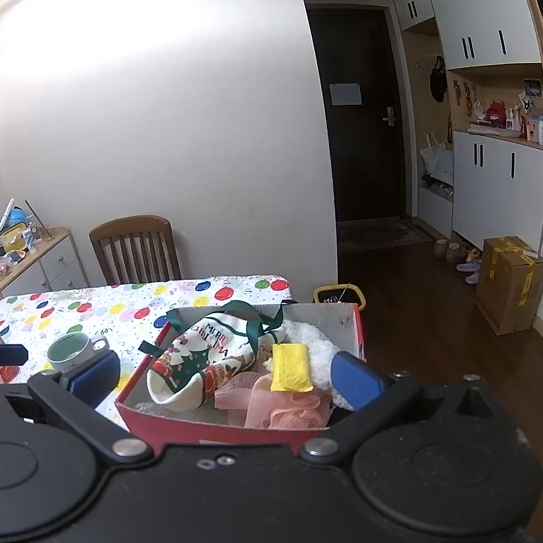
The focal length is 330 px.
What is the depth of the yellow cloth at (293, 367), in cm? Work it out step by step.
Actual span ≈ 3.8 cm
Endpoints: (273, 367), (309, 367)
Span in pixels = 309 − 273 = 36 px
Depth = focal length × actual span ÷ span in pixels = 330 × 3.8 ÷ 36 = 34.8 cm
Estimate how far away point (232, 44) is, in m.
1.058
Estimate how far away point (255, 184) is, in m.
1.324
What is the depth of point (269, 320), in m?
0.445
